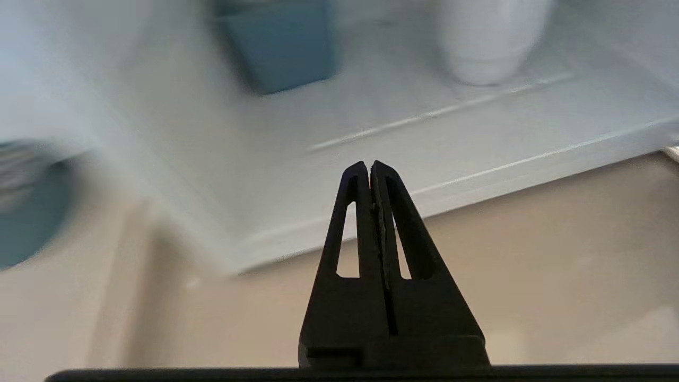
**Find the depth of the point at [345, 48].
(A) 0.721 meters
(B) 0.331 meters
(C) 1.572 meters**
B

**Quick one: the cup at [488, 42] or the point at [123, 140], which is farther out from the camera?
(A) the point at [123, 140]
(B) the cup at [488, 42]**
B

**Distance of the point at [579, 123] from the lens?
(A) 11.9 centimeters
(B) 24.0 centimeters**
B

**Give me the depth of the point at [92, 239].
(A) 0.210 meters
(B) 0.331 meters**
B

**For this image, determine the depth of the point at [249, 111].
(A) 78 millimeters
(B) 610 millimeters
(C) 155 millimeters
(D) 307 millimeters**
D

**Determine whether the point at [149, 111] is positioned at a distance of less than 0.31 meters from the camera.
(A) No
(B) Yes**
B

